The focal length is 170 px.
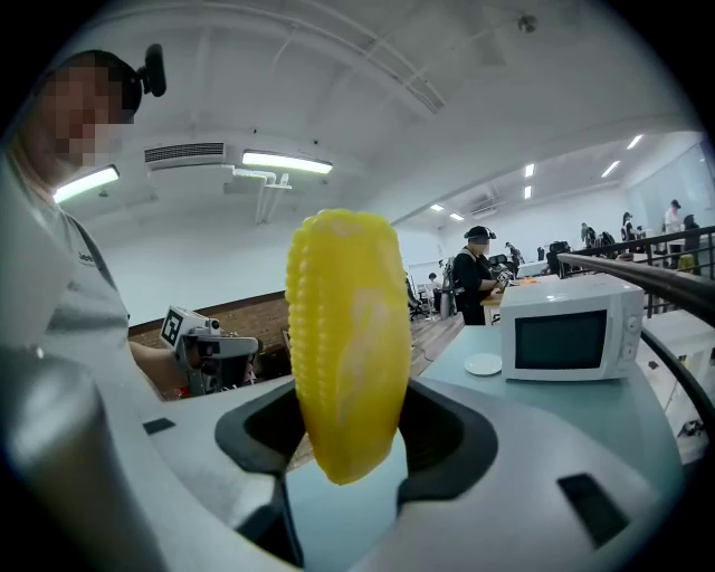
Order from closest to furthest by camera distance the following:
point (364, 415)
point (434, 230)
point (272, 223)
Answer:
point (364, 415) → point (272, 223) → point (434, 230)

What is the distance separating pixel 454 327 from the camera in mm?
2897

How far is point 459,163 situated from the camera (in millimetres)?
1756

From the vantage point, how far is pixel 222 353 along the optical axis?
19.4 cm

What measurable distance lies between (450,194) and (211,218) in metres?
3.819

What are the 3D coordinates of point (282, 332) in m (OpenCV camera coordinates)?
(-1.343, 0.755, 2.889)

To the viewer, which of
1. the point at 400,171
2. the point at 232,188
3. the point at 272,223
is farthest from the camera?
the point at 272,223

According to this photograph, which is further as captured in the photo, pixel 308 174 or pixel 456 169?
pixel 308 174

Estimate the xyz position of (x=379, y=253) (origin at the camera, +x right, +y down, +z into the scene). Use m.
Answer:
(0.008, -0.014, 0.059)

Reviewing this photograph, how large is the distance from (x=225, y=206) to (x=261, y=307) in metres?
1.934

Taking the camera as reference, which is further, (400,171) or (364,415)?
(400,171)

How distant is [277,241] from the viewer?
295.9cm

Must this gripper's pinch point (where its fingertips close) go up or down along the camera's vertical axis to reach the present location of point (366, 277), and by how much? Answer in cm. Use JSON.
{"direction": "up", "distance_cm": 5.8}

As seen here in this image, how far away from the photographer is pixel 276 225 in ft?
9.692

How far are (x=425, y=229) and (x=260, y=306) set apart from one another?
5.943 meters

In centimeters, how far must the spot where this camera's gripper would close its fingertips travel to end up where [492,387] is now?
58.8

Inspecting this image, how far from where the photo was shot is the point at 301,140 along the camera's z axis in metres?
1.843

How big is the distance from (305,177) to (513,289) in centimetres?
308.9

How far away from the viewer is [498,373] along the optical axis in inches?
17.46

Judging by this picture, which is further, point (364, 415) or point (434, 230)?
point (434, 230)

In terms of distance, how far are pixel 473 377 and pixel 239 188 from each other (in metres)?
3.400

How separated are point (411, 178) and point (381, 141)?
82.1 centimetres

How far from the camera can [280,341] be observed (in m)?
2.852

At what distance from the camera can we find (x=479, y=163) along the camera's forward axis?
61.75 inches

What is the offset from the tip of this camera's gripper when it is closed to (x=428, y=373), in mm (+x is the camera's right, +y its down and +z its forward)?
(302, 283, 509)

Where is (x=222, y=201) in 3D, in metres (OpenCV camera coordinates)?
(-2.241, -1.510, 2.213)

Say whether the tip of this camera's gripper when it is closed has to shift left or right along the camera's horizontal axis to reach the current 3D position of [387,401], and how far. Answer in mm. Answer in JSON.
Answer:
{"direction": "right", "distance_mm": 20}
